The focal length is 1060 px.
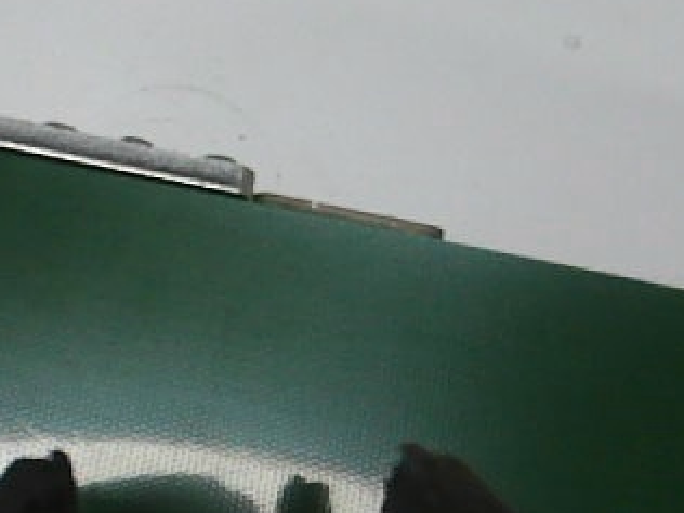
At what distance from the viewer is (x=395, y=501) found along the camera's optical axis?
13.1cm

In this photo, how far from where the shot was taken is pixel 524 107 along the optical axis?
0.27m

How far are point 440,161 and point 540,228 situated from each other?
0.093 ft

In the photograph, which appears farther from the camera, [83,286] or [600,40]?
[600,40]

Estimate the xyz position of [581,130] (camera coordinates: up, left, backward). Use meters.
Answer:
(0.030, -0.058, -0.268)

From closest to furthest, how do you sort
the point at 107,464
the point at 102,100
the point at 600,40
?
1. the point at 107,464
2. the point at 102,100
3. the point at 600,40

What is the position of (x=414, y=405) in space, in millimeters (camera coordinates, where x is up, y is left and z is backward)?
(-24, -11, -170)

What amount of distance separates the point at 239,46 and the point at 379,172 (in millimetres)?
46

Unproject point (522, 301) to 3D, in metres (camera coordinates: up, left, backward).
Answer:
(-0.008, -0.029, -0.178)

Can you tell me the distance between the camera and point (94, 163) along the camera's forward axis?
0.17m

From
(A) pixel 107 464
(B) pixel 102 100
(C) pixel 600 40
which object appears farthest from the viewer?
(C) pixel 600 40

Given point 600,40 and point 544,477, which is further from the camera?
point 600,40

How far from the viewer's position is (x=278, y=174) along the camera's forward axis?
0.827 ft

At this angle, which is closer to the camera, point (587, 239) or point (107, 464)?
point (107, 464)

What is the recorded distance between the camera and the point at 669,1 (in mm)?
283

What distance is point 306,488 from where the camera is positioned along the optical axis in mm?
164

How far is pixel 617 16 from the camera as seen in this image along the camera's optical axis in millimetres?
279

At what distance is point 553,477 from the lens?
6.74 inches

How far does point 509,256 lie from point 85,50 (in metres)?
0.13

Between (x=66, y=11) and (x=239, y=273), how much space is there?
0.12m

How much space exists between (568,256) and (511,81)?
46mm

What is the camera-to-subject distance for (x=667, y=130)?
0.27m
